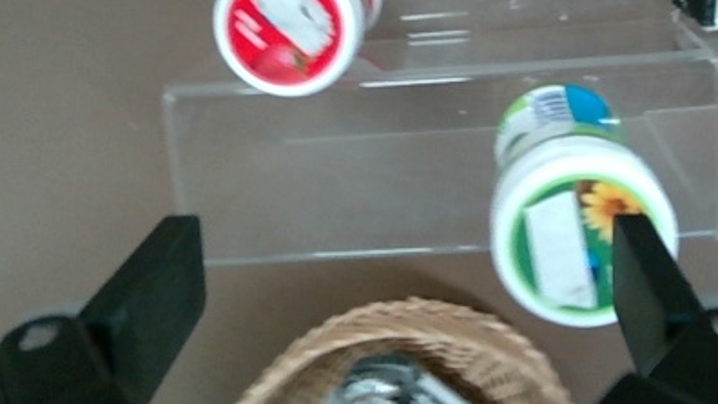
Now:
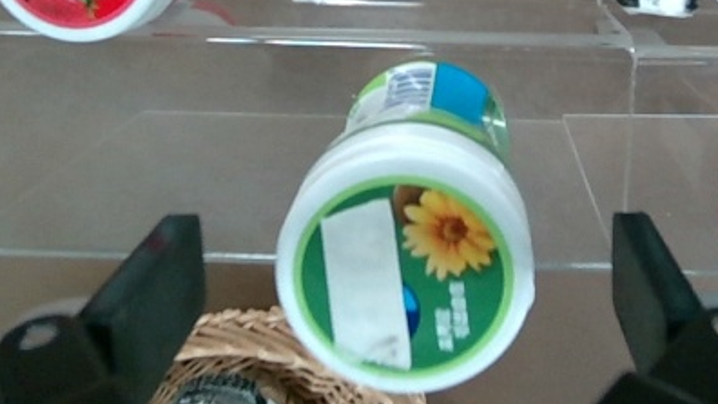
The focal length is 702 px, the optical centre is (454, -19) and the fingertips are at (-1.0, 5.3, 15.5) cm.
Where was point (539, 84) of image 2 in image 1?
[641, 93]
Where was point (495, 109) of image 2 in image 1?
[612, 117]
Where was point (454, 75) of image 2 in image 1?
[578, 93]
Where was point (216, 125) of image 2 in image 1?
[389, 148]
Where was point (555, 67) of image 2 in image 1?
[653, 80]
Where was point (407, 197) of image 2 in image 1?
[583, 188]
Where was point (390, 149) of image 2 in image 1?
[567, 156]
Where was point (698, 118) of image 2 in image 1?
out of view
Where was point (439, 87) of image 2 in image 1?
[574, 105]
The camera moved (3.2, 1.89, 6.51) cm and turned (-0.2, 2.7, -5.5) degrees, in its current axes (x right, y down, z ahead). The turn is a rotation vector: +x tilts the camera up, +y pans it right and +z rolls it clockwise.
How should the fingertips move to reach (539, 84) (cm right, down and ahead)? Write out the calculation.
Match in image 1: (641, 93)
Lens distortion: small
With the camera's turn undone = (641, 93) rotated by (0.2, -2.7, 5.5) degrees = (595, 105)
Disparity in x = 595 - 539 = 56 px
Pixels from centre = 595 - 454 = 141 px
Depth = (focal length * move right - pixels from centre * move ahead) / disparity = (702 * 3.2 - 141 * 6.51) / 56 = (2246.4 - 917.91) / 56 = 1328.49 / 56 = 23.7 cm
Right of the camera = (x - centre x) * depth / focal length = (539 - 454) * 23.7 / 702 = 2.9 cm
Down from the camera = (y - centre y) * depth / focal length = (84 - (-19)) * 23.7 / 702 = 3.5 cm
From the fingertips = (right, down, depth) - fingertips = (2.9, 3.5, 23.7) - (-1.0, 5.3, 15.5) = (3.9, -1.8, 8.2) cm
Would the fingertips close on that exact spot? no
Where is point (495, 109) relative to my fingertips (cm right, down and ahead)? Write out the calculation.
Match in image 1: (612, 117)
Lens distortion: small
With the camera's turn undone = (612, 117) rotated by (0.2, -2.7, 5.5) degrees = (564, 126)
Disparity in x = 564 - 495 = 69 px
Pixels from centre = 564 - 454 = 110 px
Depth = (focal length * move right - pixels from centre * move ahead) / disparity = (702 * 3.2 - 110 * 6.51) / 69 = (2246.4 - 716.1) / 69 = 1530.3 / 69 = 22.2 cm
Right of the camera = (x - centre x) * depth / focal length = (495 - 454) * 22.2 / 702 = 1.3 cm
Down from the camera = (y - centre y) * depth / focal length = (109 - (-19)) * 22.2 / 702 = 4.0 cm
From the fingertips = (right, down, depth) - fingertips = (1.3, 4.0, 22.2) - (-1.0, 5.3, 15.5) = (2.3, -1.3, 6.7) cm
Would the fingertips close on that exact spot? no
